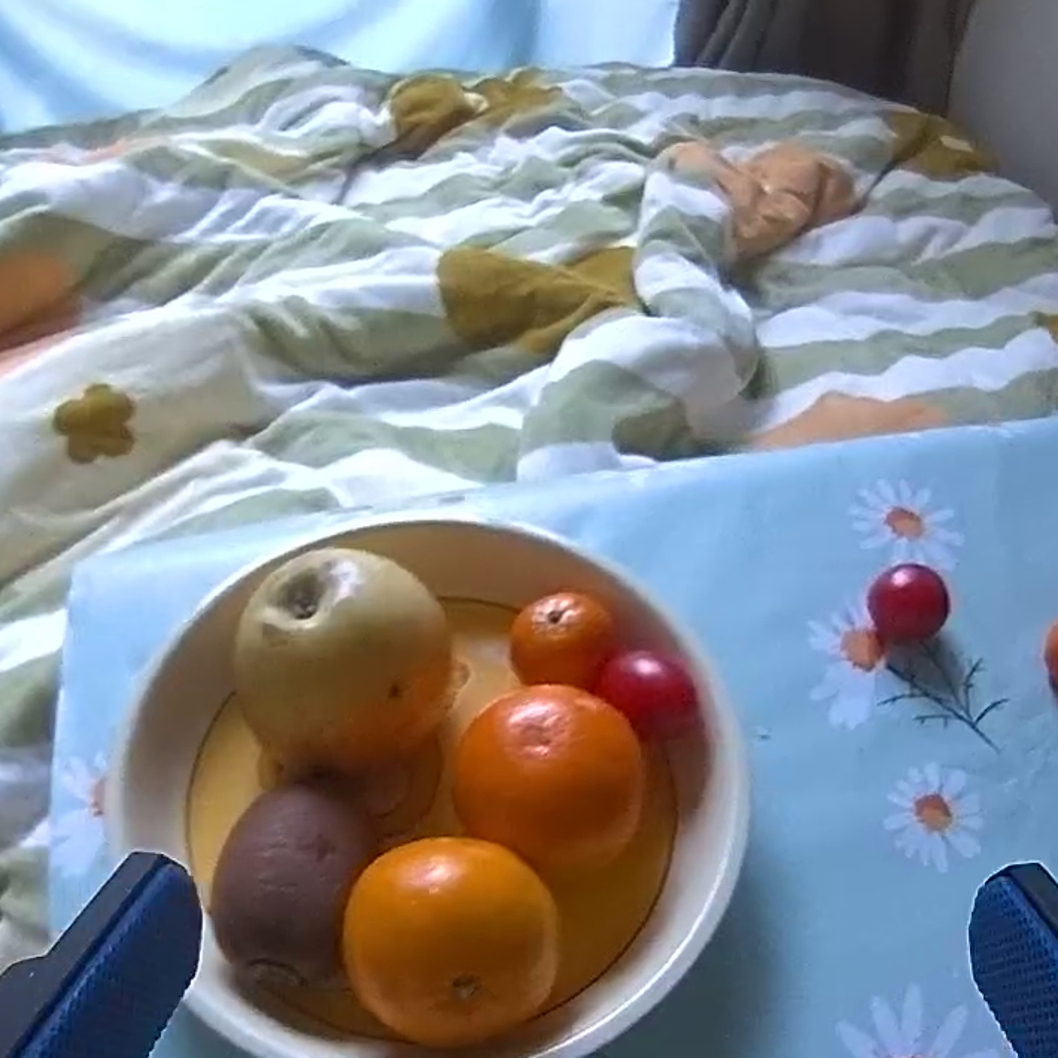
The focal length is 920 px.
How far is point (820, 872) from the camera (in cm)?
29.1
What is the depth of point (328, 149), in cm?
92.6
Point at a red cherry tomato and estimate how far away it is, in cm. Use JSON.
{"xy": [650, 689], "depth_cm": 28.5}
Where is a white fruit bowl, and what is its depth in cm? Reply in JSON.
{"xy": [467, 561], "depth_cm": 33.3}
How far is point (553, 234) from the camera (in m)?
0.86
